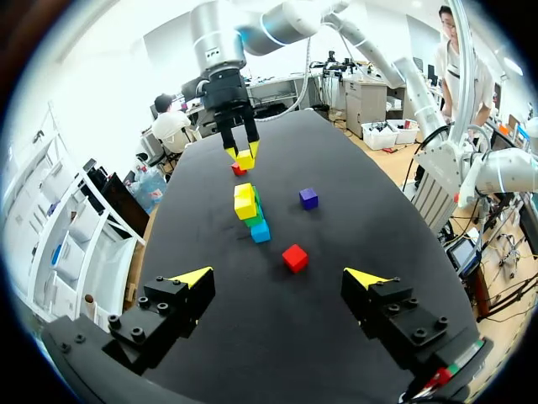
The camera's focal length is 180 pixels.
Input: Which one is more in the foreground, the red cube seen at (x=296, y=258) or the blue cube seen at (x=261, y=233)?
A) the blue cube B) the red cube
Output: B
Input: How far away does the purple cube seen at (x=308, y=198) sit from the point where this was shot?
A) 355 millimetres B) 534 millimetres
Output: A
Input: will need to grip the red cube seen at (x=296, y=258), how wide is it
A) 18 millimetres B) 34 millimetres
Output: B
